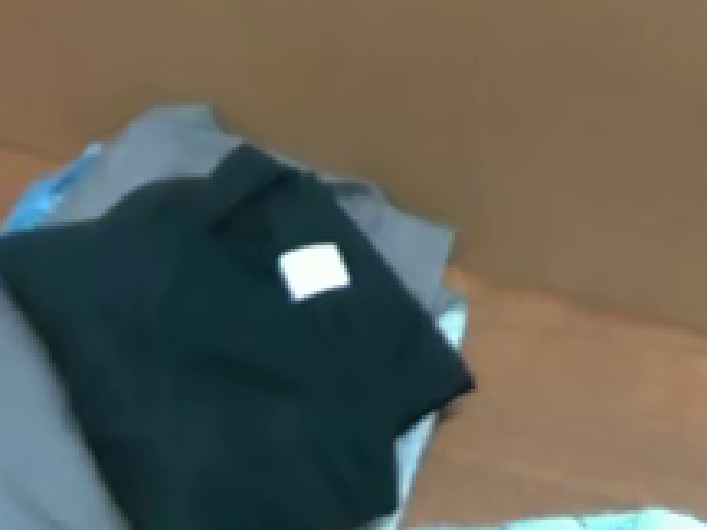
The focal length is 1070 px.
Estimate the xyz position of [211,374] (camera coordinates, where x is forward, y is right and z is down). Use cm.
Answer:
(61.9, -7.2, 5.9)

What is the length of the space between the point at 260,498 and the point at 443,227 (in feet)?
0.782

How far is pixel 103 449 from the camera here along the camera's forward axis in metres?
0.591

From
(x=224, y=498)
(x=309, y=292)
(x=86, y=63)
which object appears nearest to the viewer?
(x=224, y=498)

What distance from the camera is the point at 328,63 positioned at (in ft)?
2.295

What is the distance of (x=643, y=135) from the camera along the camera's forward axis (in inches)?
25.90

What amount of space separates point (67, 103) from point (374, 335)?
30.4cm

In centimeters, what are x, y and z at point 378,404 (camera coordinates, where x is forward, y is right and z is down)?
(62.7, 1.7, 7.9)

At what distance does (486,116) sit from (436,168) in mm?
64

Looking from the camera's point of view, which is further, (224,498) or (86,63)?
(86,63)

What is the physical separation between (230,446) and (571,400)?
252 millimetres

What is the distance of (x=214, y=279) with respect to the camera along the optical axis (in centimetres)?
65.4

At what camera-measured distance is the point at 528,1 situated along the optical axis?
0.614 metres

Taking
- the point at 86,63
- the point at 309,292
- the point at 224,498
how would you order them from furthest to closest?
1. the point at 86,63
2. the point at 309,292
3. the point at 224,498

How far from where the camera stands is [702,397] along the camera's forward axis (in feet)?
2.414

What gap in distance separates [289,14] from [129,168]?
0.140 meters

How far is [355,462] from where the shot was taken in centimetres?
60.4

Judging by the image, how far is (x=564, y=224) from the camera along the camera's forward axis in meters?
0.737

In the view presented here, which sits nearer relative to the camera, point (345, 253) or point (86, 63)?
point (345, 253)

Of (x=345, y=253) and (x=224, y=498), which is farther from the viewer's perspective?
(x=345, y=253)

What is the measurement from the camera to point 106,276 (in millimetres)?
638

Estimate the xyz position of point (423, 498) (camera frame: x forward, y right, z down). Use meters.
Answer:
(0.674, 0.046, 0.144)

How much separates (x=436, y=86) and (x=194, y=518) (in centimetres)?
29.5
